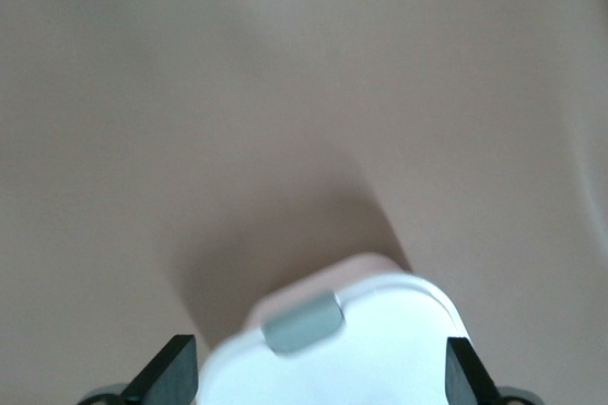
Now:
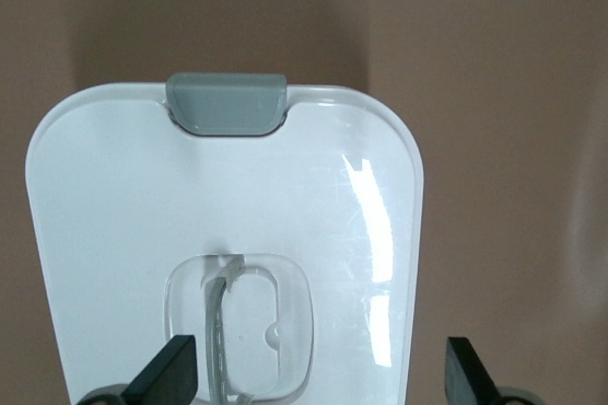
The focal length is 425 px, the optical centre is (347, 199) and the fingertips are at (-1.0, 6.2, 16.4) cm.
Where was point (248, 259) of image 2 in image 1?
out of view
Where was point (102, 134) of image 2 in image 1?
[238, 381]
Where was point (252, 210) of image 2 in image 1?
[348, 380]
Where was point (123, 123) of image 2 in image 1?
[247, 368]
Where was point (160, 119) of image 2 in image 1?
[268, 355]
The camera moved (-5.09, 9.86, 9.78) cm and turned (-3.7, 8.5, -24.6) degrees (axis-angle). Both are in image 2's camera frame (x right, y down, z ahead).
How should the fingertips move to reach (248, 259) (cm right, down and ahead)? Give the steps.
Match in image 1: out of view, so can't triangulate
Depth: about 26.9 cm
Right of the camera = (x - centre x) * depth / focal length = (248 - 347) * 26.9 / 425 = -6.3 cm
Down from the camera = (y - centre y) * depth / focal length = (259 - 199) * 26.9 / 425 = 3.8 cm
From the fingertips = (right, down, depth) - fingertips = (-6.3, 3.8, 26.9) - (-1.0, 6.2, 16.4) = (-5.3, -2.4, 10.5) cm
Between the fingers? no
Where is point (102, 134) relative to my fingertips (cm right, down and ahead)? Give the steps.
Match in image 1: (238, 381)
Lens distortion: small
Corrected for the turn = (238, 381) rotated by (3.7, -8.5, 24.6) degrees = (108, 283)
Disparity in y = 283 - 134 = 149 px
Pixels from centre = 283 - 199 = 84 px
Depth = (focal length * move down - pixels from centre * move ahead) / disparity = (425 * 9.86 - 84 * 9.78) / 149 = (4190.5 - 821.52) / 149 = 3368.98 / 149 = 22.6 cm
Right of the camera: about -13.2 cm
Down from the camera: about -3.5 cm
From the fingertips = (right, down, depth) - fingertips = (-13.2, -3.5, 22.6) - (-1.0, 6.2, 16.4) = (-12.2, -9.7, 6.2) cm
Between the fingers? no
